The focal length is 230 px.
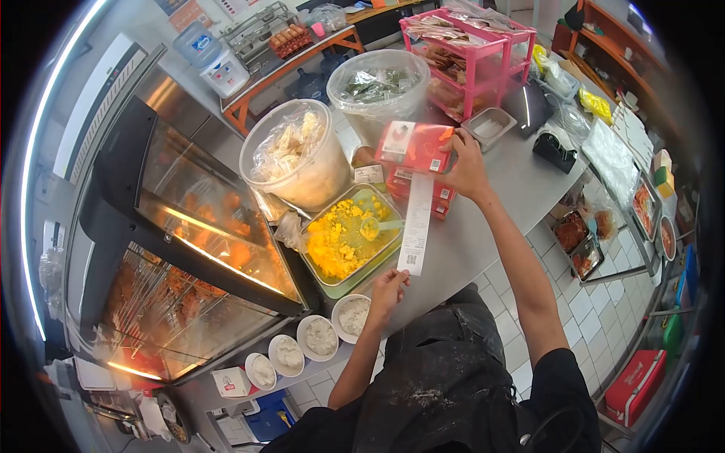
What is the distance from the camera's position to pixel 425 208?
0.533m

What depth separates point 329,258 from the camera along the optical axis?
645 mm

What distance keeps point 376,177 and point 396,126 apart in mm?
212

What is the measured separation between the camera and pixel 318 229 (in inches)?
27.15

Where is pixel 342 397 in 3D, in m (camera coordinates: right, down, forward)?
(-0.034, 0.343, 0.399)

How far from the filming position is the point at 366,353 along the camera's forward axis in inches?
16.81

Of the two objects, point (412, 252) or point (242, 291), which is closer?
point (242, 291)

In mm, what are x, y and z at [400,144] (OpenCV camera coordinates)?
(95, -202, 492)

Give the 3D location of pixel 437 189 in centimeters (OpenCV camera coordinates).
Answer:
(19.1, -10.8, 53.6)

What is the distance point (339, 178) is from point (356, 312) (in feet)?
1.255

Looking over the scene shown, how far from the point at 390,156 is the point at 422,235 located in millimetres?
195

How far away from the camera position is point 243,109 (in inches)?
50.62

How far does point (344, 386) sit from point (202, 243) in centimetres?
44.9

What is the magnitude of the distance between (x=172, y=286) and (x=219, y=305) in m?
0.193

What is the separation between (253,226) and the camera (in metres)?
0.642

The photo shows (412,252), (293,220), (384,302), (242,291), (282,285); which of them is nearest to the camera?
(242,291)

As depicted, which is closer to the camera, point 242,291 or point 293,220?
point 242,291

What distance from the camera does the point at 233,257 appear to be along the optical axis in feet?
1.759

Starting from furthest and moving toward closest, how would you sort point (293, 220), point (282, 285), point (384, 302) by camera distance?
point (293, 220), point (282, 285), point (384, 302)

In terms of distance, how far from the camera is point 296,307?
0.534 meters

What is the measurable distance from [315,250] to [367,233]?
15.6 centimetres

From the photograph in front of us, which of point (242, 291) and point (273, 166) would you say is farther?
point (273, 166)

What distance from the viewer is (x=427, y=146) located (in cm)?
45.7
